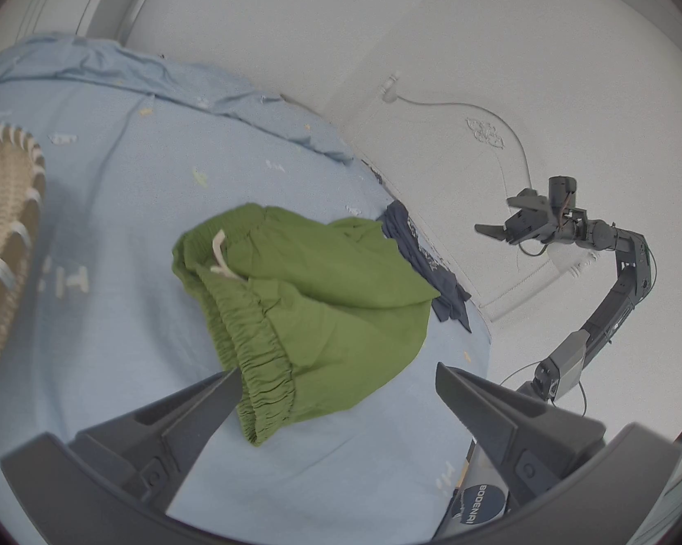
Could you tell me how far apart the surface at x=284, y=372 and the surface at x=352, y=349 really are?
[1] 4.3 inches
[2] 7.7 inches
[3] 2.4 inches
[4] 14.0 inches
3

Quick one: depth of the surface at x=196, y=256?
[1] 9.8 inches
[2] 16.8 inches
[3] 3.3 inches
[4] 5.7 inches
4

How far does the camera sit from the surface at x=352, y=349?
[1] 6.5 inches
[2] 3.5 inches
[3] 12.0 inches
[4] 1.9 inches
1

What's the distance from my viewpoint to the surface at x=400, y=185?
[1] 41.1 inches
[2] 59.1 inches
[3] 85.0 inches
1

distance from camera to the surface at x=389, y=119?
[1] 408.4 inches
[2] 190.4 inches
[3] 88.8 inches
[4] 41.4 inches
4

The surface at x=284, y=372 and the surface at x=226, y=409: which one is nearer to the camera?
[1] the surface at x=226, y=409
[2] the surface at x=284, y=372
1

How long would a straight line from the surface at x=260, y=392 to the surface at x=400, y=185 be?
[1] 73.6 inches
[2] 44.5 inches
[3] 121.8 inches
2

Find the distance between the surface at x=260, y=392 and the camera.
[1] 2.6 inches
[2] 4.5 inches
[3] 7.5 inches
2

